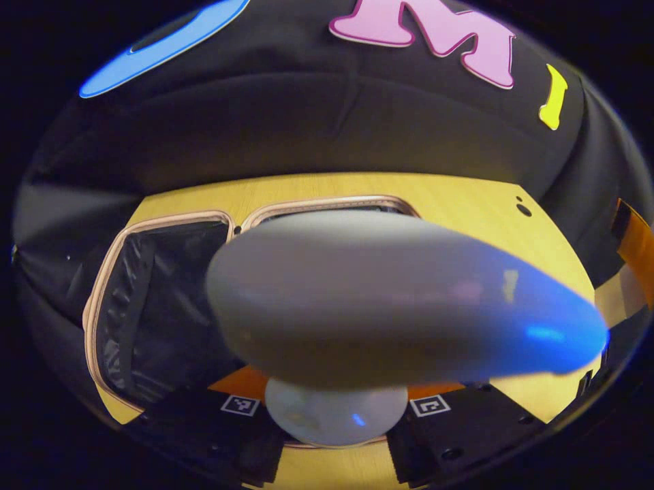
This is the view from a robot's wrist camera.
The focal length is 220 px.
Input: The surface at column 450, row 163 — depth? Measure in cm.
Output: 41.3 centimeters.
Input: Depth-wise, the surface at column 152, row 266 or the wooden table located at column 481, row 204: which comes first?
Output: The surface at column 152, row 266.
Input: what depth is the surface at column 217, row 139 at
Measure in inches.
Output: 11.6 inches.
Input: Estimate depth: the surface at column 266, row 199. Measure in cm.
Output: 40.0 centimeters.
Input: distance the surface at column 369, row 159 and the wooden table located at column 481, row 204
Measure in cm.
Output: 29.2 centimeters.
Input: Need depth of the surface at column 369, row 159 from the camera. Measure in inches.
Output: 15.8 inches.
